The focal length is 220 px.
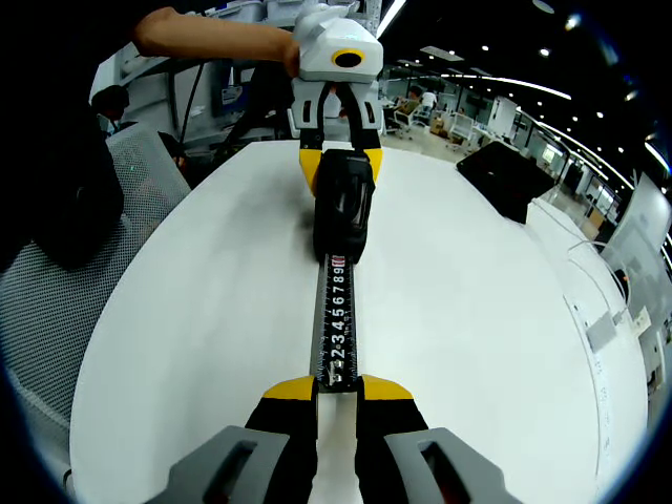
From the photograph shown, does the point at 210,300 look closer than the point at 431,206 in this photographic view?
Yes

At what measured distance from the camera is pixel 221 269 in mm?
186

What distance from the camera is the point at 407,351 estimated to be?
0.487ft

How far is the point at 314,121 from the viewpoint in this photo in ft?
0.603

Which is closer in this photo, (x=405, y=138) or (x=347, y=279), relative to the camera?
(x=347, y=279)

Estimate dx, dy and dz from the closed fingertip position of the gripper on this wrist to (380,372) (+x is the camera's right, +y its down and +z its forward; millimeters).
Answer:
(24, 10, 11)

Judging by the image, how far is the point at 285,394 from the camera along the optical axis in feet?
0.262

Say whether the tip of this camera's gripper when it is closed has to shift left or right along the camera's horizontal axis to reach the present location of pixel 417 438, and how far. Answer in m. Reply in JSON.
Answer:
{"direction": "right", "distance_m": 0.019}

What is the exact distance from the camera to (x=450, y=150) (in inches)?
129.83

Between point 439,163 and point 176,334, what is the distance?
23.59 inches

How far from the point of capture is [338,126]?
36.51 inches

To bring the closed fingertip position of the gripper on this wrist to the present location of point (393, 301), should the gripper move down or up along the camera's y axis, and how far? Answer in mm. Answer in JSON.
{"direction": "up", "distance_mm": 32}

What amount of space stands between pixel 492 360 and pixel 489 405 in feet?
0.133

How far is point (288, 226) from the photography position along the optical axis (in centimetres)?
23.8

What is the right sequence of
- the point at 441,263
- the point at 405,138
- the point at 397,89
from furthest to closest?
the point at 397,89 → the point at 405,138 → the point at 441,263

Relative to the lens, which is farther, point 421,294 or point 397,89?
point 397,89

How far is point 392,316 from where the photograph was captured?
168 millimetres

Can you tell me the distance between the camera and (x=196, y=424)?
93 millimetres

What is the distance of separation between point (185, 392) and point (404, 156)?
55.7cm

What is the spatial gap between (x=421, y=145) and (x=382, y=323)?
12.846 ft

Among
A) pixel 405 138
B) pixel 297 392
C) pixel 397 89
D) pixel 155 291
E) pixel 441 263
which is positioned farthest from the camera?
pixel 397 89

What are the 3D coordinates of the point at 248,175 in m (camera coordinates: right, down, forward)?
(-0.152, -0.151, 0.331)

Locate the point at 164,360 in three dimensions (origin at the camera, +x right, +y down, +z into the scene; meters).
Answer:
(-0.131, 0.071, 0.118)

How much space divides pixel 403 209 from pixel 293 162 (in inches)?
9.16

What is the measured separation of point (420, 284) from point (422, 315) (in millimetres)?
34

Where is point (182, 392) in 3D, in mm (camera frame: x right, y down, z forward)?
(-108, 87, 106)

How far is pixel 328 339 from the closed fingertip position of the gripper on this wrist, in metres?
0.021
